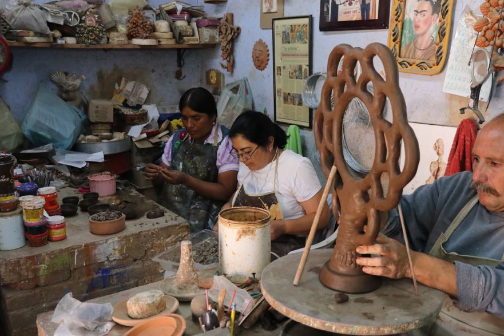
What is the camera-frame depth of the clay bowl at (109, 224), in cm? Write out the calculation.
Edge pixels: (89, 226), (125, 223)
True size across the view ~ 23.9 cm
Apparent size = sqrt((125 - 89)**2 + (226 - 223)**2) = 36 px
Focal length ~ 460 px
Distance from the camera = focal length * true size / apparent size = 460 * 23.9 / 36 = 305.4 cm
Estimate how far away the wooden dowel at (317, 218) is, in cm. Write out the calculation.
Edge pixels: (335, 166), (294, 285)
True size across the view ~ 39.9 cm
Apparent size = sqrt((335 - 294)**2 + (285 - 166)**2) = 126 px
Distance from the camera = focal length * true size / apparent size = 460 * 39.9 / 126 = 145.7 cm
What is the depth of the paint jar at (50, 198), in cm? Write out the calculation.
Edge pixels: (46, 186), (51, 214)
True size across the view ~ 19.0 cm
Apparent size = sqrt((51 - 46)**2 + (214 - 186)**2) = 28 px
Distance from the camera = focal length * true size / apparent size = 460 * 19.0 / 28 = 312.1 cm
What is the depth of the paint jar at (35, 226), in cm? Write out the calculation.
Edge pixels: (24, 229), (46, 224)
True size across the view ~ 13.5 cm
Apparent size = sqrt((46 - 24)**2 + (229 - 224)**2) = 23 px
Distance from the camera = focal length * true size / apparent size = 460 * 13.5 / 23 = 270.0 cm
